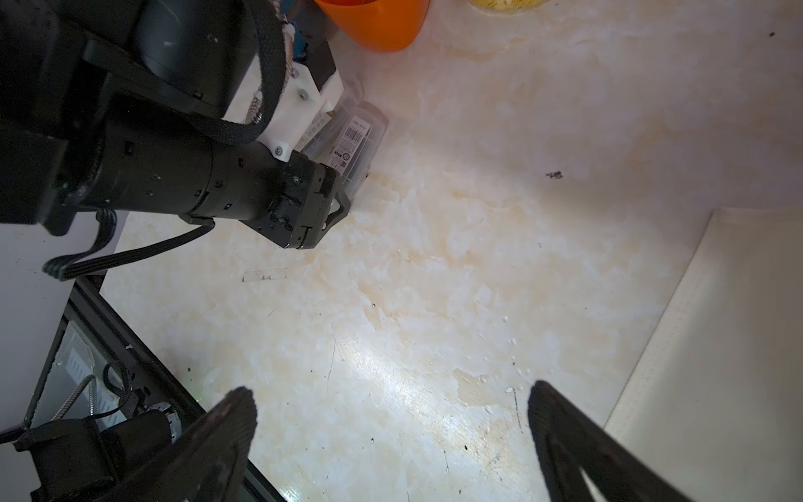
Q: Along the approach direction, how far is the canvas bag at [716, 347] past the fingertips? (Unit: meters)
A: 0.09 meters
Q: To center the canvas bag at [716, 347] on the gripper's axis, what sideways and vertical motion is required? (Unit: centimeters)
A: 23 centimeters to the right, 7 centimeters down
